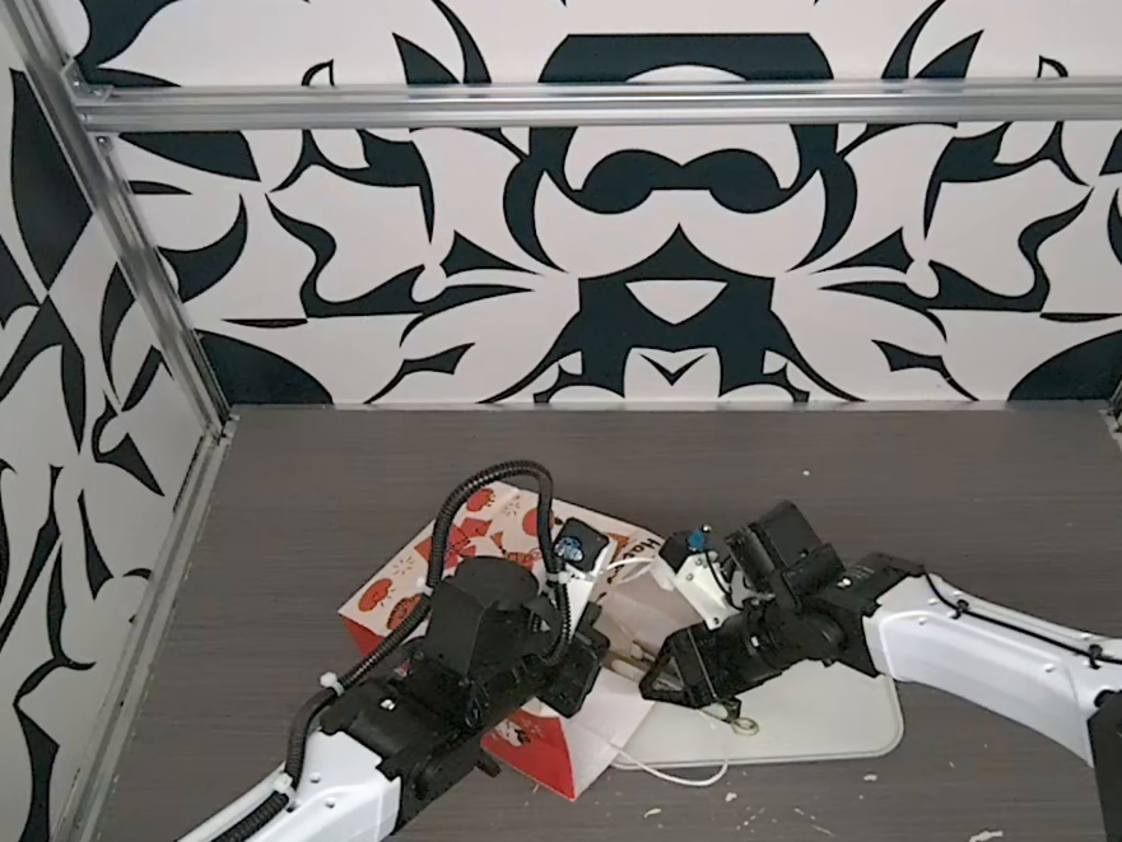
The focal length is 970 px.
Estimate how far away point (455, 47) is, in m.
0.93
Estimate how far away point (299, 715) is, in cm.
58.3
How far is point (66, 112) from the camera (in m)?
0.94
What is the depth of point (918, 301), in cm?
116.6
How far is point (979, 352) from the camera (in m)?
1.21
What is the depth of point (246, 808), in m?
0.51
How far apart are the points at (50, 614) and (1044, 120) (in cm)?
111.2
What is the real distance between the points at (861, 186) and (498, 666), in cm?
69.9
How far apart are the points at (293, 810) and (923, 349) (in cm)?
96.9
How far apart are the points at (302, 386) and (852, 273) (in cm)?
69.8
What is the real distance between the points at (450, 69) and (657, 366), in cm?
43.4
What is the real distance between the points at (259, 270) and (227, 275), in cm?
4.0
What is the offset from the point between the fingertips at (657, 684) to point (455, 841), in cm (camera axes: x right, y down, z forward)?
-18.6, 14.6, 1.0
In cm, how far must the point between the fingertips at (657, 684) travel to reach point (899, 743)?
24.9
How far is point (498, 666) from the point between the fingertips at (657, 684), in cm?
27.6
